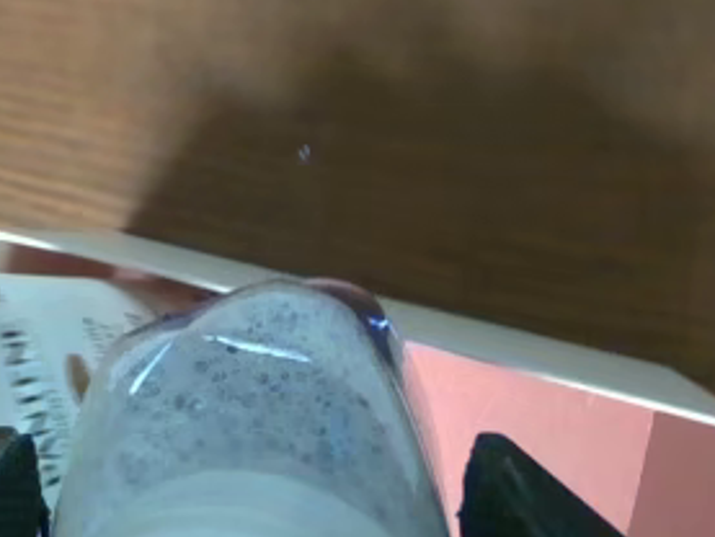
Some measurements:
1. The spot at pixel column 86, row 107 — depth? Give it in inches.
11.8 in from the camera.
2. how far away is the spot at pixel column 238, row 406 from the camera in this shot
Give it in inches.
3.7 in, roughly.
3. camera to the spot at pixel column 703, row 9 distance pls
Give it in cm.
27.4 cm.
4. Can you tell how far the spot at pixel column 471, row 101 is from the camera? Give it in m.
0.283 m, roughly.
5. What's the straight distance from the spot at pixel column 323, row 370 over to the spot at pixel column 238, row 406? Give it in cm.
Straight line: 1.1 cm.
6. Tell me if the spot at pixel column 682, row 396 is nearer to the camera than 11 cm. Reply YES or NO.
NO.
